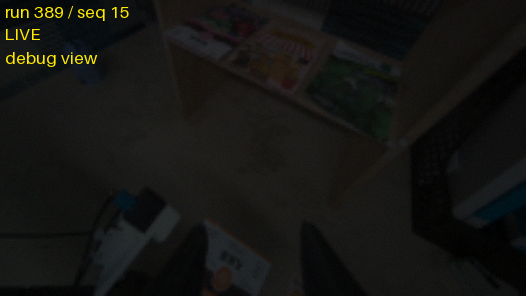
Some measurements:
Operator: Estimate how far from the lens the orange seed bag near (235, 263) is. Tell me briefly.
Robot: It's 25.0 centimetres away.
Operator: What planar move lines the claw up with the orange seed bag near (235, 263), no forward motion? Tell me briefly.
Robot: I'd say 2.6 centimetres to the left and 17.2 centimetres down.
